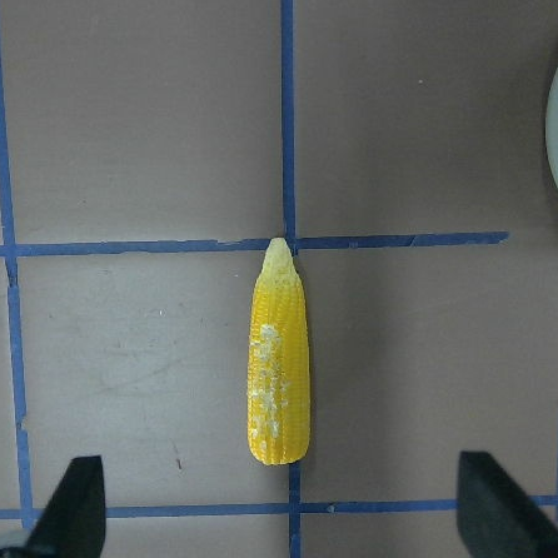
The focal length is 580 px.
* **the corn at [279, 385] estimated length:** 18.6 centimeters
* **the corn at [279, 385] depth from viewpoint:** 47.6 centimeters
